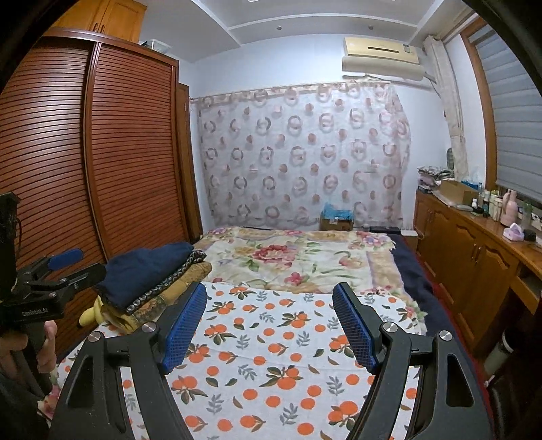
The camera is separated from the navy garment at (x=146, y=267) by 41.4 centimeters.
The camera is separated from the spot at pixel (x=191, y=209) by 149.2 centimeters.
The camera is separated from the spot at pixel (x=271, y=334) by 35.2 centimeters.
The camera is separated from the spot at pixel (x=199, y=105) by 194.2 centimeters.
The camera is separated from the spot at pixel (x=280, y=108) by 180.4 centimeters.
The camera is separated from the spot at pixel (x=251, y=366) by 28.6 centimeters.
